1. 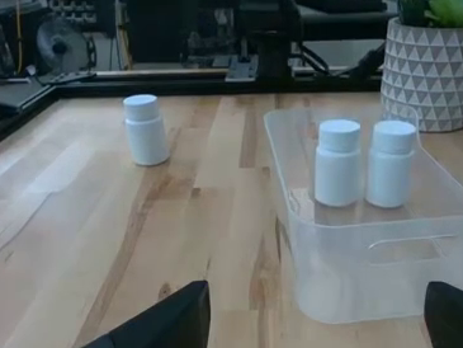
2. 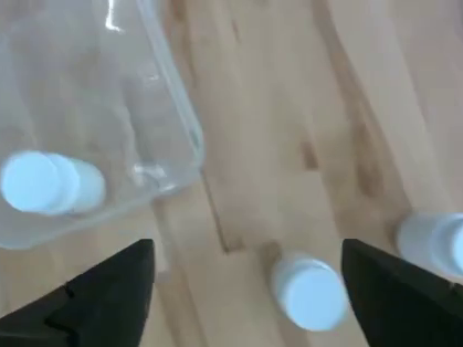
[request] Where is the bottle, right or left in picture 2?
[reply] right
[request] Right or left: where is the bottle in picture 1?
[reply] right
